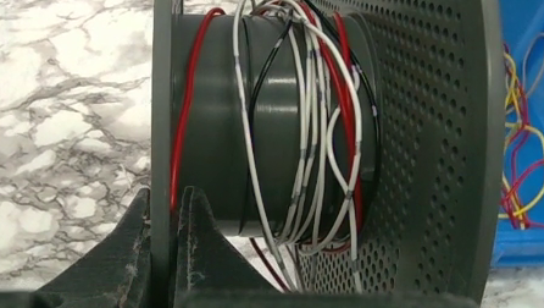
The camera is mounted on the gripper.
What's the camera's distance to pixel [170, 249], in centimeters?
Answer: 9.7 centimeters
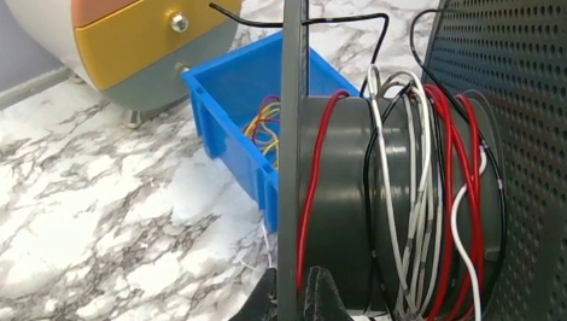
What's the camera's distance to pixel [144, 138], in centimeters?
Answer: 69.9 centimeters
